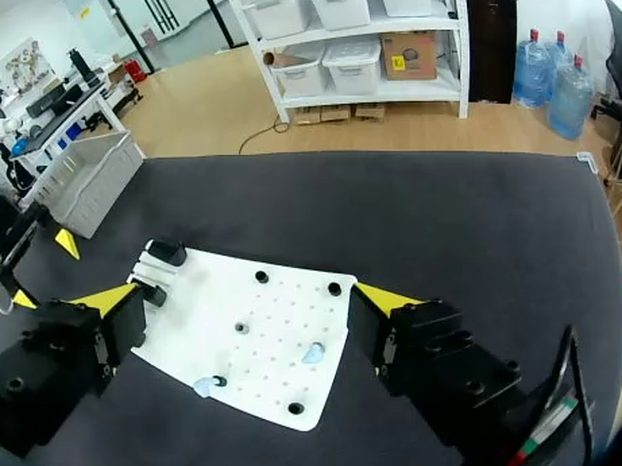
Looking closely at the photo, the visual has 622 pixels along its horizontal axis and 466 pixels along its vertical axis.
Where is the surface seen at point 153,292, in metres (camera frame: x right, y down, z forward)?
(-0.170, 0.073, 0.278)

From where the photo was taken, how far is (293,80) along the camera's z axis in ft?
4.891

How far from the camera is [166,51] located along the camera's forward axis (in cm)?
311.6

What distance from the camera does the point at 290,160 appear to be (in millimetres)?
409

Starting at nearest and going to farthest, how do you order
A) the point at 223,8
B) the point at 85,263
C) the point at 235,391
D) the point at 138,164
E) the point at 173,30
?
the point at 235,391, the point at 85,263, the point at 138,164, the point at 223,8, the point at 173,30

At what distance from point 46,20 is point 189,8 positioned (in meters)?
2.632

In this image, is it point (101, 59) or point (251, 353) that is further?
point (101, 59)

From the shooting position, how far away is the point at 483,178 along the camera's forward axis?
1.012ft

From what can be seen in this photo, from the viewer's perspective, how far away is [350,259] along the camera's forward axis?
30.1 cm

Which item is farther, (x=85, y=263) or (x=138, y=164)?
(x=138, y=164)

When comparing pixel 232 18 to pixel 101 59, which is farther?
pixel 101 59

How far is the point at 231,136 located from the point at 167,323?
1762 millimetres

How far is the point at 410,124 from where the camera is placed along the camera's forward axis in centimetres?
147.9

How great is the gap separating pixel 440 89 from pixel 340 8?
2.373 ft

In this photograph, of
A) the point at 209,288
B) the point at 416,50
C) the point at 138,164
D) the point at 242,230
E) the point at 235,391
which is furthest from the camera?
the point at 416,50

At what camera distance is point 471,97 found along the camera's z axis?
1460 millimetres

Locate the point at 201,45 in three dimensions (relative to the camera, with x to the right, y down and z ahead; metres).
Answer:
(-1.382, -2.509, 3.002)

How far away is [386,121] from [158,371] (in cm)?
162.7

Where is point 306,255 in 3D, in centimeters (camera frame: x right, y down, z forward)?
(-0.4, 2.5, 31.5)

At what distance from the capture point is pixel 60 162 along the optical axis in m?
0.542

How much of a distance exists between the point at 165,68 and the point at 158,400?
14.988 feet

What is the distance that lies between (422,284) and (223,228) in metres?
0.255

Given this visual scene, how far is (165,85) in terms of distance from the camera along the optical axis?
2870 millimetres
